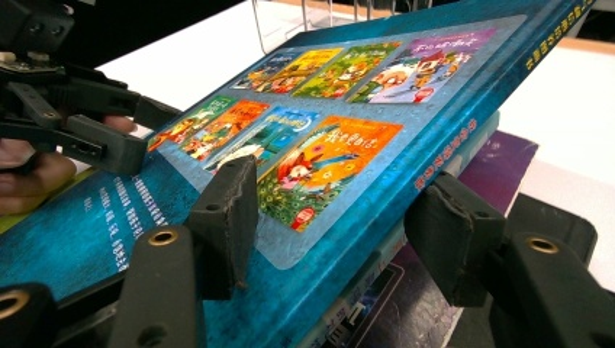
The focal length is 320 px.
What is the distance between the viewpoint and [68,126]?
17.1cm

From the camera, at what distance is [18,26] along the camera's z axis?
176 mm

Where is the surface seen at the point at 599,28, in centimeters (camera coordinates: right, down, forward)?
(137.1, -68.2, 147.2)

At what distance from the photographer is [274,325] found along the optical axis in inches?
2.67

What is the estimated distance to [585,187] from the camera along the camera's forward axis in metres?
0.214

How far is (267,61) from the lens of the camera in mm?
253

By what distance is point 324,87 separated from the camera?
172 mm

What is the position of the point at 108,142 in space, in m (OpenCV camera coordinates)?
(-0.112, -0.017, 0.176)

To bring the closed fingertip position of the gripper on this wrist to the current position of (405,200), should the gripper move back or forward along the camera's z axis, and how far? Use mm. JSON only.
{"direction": "back", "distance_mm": 31}

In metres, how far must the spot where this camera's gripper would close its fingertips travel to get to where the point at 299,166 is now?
0.015

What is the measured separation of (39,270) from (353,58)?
0.199 metres

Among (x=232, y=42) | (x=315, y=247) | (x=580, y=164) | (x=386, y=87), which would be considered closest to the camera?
(x=315, y=247)

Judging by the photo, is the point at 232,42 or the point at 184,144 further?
the point at 232,42

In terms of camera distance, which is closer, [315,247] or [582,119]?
[315,247]

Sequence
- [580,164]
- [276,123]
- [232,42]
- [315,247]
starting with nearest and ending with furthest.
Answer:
[315,247] → [276,123] → [580,164] → [232,42]

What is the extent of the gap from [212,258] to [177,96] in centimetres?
33.8

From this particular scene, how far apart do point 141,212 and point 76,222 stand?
2.28 inches

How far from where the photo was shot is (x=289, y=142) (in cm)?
13.7

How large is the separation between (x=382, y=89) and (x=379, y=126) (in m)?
0.035

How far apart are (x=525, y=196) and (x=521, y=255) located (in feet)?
0.434

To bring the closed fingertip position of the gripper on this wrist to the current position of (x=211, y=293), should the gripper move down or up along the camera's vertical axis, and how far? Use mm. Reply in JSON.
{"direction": "down", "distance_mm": 21}

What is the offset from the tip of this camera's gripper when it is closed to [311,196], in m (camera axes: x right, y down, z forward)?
(-0.008, 0.000, -0.018)

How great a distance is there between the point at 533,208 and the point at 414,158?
120mm

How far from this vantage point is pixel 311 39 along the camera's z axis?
0.823ft

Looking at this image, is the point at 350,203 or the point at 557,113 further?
the point at 557,113

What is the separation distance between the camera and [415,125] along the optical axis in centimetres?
9.6

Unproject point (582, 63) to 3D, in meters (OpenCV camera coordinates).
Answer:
(0.283, -0.114, 0.322)
